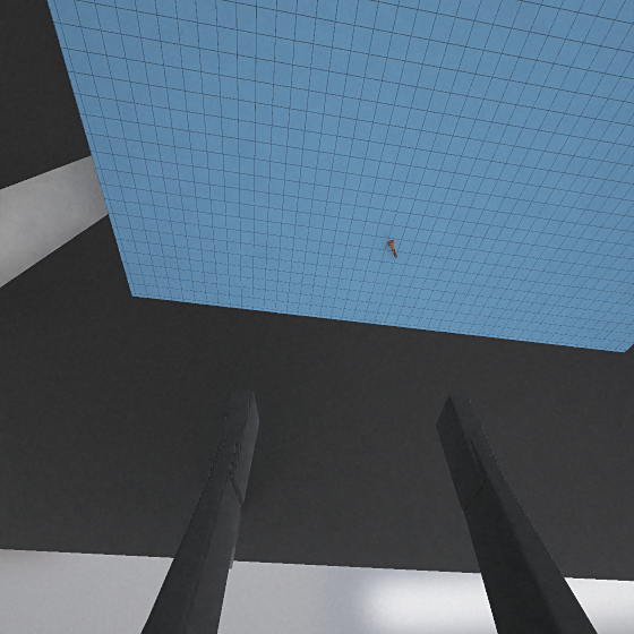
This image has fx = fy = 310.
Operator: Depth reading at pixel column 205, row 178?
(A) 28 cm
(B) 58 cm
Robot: A
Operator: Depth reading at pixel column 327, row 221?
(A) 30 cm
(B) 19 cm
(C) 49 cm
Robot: A
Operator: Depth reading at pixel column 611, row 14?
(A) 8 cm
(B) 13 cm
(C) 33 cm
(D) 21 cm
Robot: D
